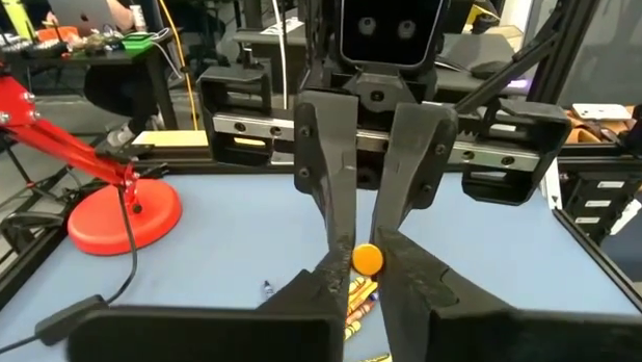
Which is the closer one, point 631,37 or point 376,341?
point 376,341

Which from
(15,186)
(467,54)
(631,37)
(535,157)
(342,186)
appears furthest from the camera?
(15,186)

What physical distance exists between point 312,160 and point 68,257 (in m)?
0.440

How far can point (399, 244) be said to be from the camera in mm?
89

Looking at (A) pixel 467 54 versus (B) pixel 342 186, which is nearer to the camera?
(B) pixel 342 186

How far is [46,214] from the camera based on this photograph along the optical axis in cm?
46.4

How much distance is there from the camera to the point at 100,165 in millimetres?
388

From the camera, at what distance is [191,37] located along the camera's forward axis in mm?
3090

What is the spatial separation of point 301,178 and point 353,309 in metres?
0.244

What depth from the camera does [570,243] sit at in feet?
1.501

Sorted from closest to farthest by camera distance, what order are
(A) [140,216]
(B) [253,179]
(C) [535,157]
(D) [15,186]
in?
(C) [535,157], (A) [140,216], (B) [253,179], (D) [15,186]

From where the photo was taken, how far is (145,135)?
28.30 inches

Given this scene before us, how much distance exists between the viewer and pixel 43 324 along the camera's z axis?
33.2 cm

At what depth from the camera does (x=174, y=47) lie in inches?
81.58

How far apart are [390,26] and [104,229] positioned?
45.3 centimetres

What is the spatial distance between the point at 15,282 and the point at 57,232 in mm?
83

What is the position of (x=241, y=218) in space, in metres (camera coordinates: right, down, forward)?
(-0.119, 0.057, 0.501)

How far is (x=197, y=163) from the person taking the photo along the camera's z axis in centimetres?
61.1

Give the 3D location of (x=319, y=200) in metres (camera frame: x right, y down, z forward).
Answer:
(-0.001, 0.010, 0.171)

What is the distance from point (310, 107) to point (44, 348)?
388 mm

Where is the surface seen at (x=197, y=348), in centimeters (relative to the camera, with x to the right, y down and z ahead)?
(-1.3, 1.8, 3.5)

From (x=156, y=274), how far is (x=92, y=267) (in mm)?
86

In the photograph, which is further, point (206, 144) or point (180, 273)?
point (206, 144)
